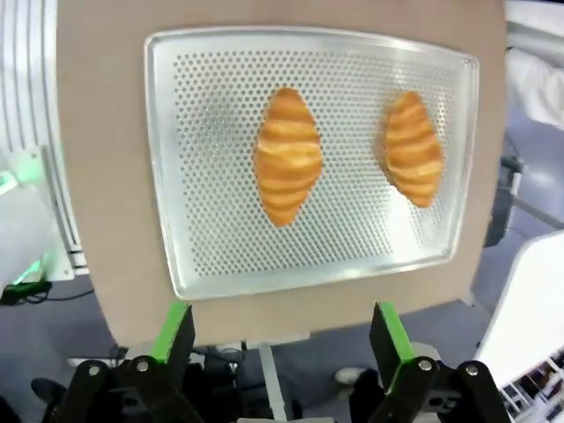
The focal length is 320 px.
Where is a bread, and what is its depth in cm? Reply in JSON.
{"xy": [288, 149], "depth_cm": 30.1}
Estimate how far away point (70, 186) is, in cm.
30.9
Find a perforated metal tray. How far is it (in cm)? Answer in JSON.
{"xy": [212, 78], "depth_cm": 30.1}
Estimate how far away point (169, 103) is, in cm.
30.1
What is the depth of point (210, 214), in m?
0.357
